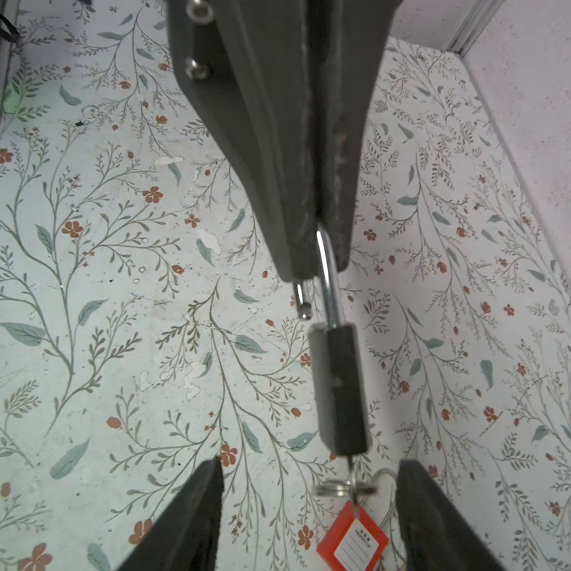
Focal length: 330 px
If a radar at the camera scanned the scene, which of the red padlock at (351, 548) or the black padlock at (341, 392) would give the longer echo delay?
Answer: The red padlock.
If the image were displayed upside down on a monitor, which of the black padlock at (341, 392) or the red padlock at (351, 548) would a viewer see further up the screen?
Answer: The red padlock.
